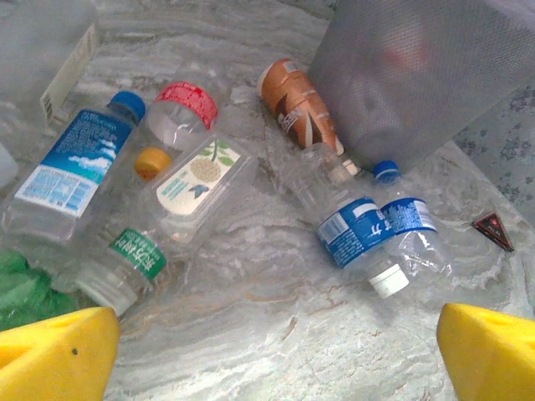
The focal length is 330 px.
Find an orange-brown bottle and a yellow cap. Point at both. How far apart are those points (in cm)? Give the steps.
Orange-brown bottle: pixel (301, 104), depth ≈ 37.9 cm
Yellow cap: pixel (152, 161), depth ≈ 26.9 cm
Gap across the image ≈ 15.4 cm
Depth gap = 37.9 − 26.9 = 11.0 cm
Straight-line distance = √(gap across the image² + depth gap²) = √(15.4² + 11.0²) = 18.9 cm
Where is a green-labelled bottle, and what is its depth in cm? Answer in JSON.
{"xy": [125, 259], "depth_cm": 22.1}
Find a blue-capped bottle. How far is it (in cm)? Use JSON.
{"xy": [71, 171], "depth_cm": 22.5}
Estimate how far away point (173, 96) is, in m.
0.296
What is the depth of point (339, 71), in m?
0.372
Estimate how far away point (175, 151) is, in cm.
28.6
